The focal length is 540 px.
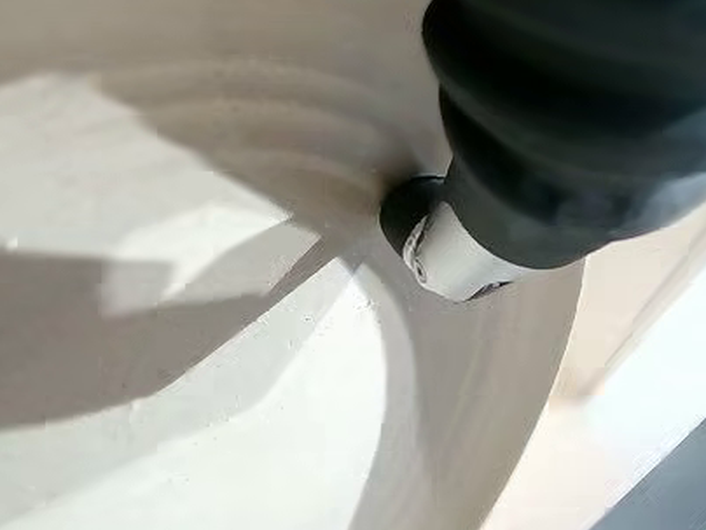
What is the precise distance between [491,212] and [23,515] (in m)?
0.129

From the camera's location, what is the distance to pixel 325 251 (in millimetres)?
139

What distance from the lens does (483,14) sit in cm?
7.0

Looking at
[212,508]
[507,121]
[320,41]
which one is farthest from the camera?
[212,508]

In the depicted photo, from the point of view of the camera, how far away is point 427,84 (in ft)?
0.403

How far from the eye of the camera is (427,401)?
7.43 inches

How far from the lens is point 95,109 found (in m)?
0.094

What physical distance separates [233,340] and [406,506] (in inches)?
4.18

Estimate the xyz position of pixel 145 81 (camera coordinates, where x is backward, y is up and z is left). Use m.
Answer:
(-0.095, 0.032, 0.036)

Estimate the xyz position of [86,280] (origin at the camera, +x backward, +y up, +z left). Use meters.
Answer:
(-0.116, -0.003, 0.057)

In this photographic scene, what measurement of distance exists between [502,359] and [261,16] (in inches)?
5.58

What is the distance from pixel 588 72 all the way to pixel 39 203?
0.093m

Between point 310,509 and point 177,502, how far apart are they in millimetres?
46

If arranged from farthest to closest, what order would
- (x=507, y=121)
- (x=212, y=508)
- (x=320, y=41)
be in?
1. (x=212, y=508)
2. (x=320, y=41)
3. (x=507, y=121)

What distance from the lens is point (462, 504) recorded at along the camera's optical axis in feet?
0.706

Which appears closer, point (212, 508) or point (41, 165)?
point (41, 165)

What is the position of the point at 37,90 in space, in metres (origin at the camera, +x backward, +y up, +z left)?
(-0.086, 0.027, 0.050)

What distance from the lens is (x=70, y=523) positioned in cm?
13.7

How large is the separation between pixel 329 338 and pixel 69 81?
0.305 ft

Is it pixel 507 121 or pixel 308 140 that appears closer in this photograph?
pixel 507 121

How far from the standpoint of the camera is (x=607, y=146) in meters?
0.069

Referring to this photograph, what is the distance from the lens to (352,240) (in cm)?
14.0

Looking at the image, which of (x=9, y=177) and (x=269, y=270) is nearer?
(x=9, y=177)
